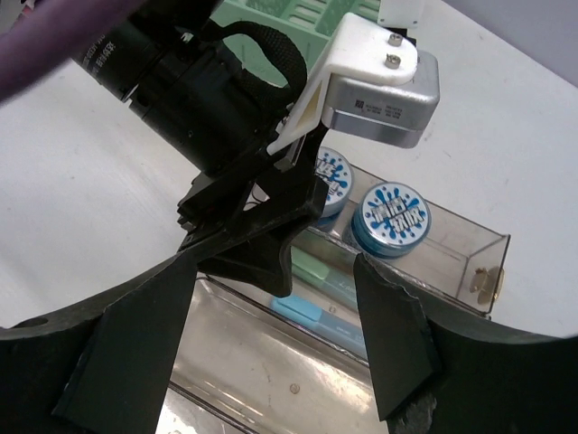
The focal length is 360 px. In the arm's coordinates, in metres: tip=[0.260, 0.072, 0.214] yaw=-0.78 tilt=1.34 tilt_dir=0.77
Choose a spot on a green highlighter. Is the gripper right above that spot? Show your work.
Green highlighter: at (326, 279)
Where the gripper would land: (261, 332)
Error right in the picture ≈ 0.058 m
Error up in the picture ≈ 0.046 m
Picture right, in the arm's axes = (cos(yaw), sin(yaw)) = (cos(-0.78), sin(-0.78)) = (0.711, -0.703)
Picture up, in the arm's axes = (-sin(yaw), cos(yaw)) = (0.703, 0.711)
Move = error right * picture right + error up * picture up = 0.058 * (0.711, -0.703) + 0.046 * (0.703, 0.711) = (0.074, -0.008) m
Goal = tip + move = (0.260, 0.072) + (0.074, -0.008) = (0.334, 0.064) m
Length of the move = sqrt(0.074^2 + (-0.008)^2) = 0.074 m
Lined up (within 0.02 m)? 0.074 >= 0.02, so no
